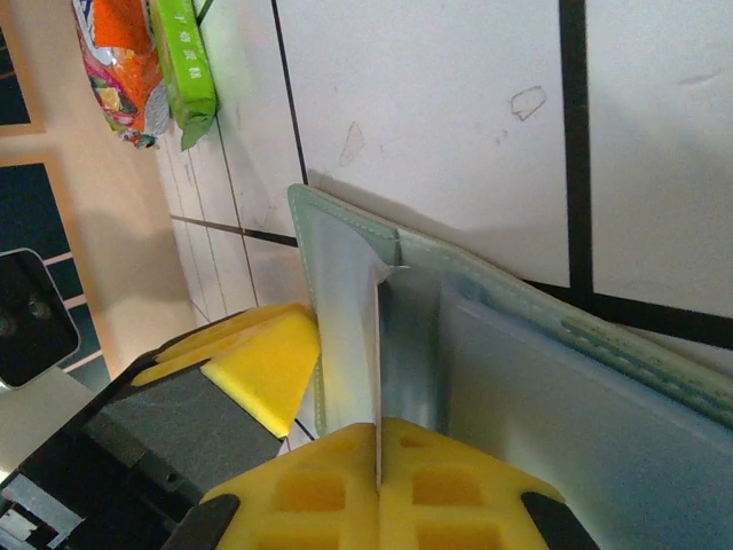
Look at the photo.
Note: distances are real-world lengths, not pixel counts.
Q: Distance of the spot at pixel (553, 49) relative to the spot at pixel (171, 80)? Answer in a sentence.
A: The actual distance between the spot at pixel (171, 80) and the spot at pixel (553, 49) is close to 20.9 centimeters.
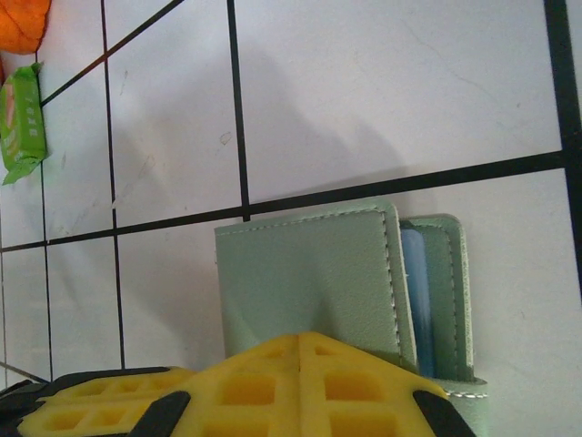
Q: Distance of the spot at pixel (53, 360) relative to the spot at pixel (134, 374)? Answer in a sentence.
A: The actual distance between the spot at pixel (134, 374) and the spot at pixel (53, 360) is close to 16.9 centimeters.
